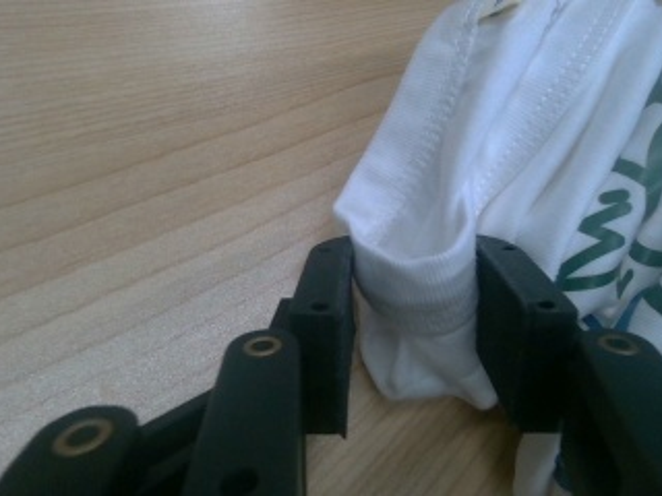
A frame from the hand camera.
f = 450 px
- the spot at pixel (1, 370) z distance from camera: 0.097 m.
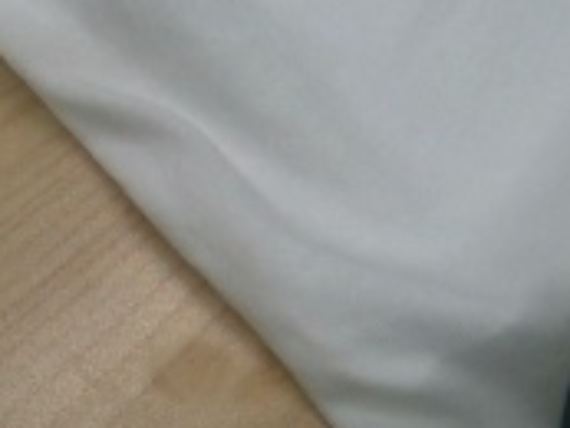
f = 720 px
- the spot at pixel (212, 367) z distance from camera: 0.102 m.
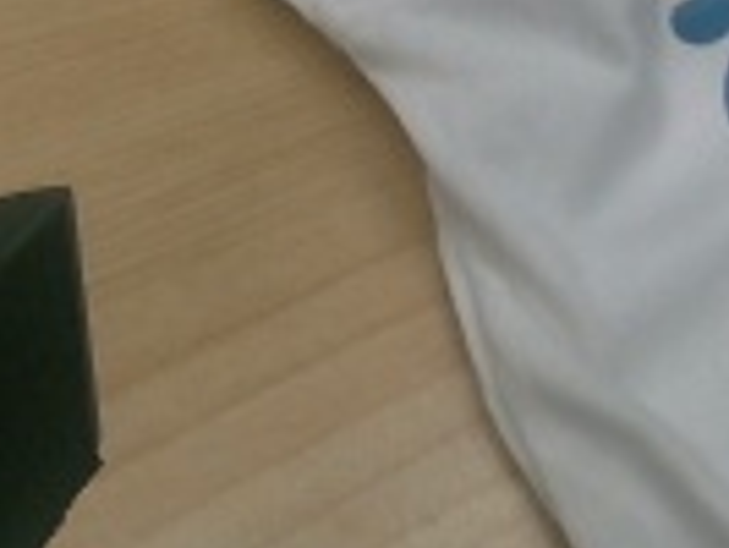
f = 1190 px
- the spot at pixel (331, 8) z distance from camera: 0.196 m.
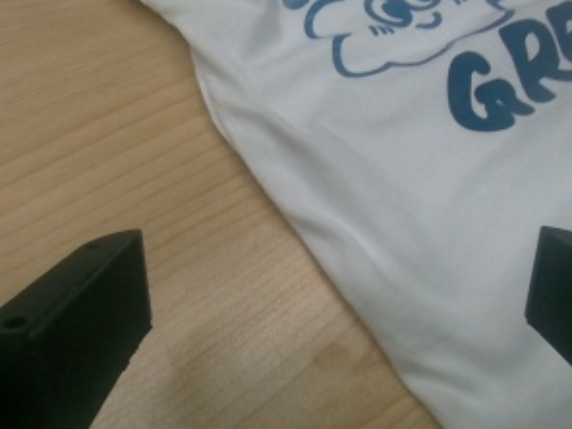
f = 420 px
- the spot at pixel (4, 184) z distance from camera: 0.151 m.
